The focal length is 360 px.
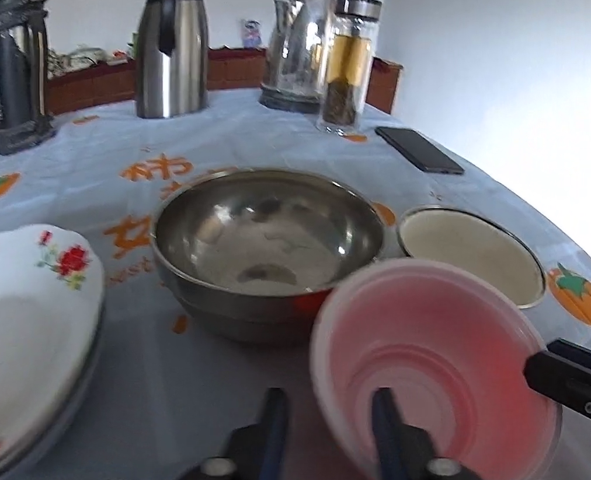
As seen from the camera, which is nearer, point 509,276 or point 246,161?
point 509,276

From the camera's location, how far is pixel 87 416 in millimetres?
143

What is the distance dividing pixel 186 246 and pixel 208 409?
0.092m

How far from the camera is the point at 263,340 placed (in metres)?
0.173

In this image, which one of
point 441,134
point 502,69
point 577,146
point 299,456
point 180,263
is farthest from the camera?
point 441,134

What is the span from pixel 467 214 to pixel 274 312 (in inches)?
6.94

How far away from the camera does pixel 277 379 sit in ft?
0.573

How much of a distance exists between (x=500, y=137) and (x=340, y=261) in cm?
179.5

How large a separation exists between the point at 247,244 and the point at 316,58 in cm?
49.8

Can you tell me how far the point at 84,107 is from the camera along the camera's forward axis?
1858 millimetres

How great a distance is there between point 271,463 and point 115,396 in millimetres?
120

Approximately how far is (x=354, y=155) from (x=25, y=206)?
403 mm

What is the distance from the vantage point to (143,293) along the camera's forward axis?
220 mm

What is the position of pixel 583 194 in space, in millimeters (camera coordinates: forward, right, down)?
(1154, 1193, -259)

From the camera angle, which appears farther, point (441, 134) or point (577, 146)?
point (441, 134)

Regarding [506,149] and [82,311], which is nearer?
[82,311]

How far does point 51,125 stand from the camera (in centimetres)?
50.8

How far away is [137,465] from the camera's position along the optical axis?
0.128 metres

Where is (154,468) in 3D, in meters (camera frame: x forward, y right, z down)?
(0.128, -0.067, 0.098)

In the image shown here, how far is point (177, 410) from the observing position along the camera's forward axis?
154mm

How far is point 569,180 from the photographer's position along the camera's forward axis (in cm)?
121.7

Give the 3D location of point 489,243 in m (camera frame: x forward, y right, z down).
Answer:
(0.240, 0.143, -0.002)

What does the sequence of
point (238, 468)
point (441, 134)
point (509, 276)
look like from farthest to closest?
point (441, 134) → point (509, 276) → point (238, 468)
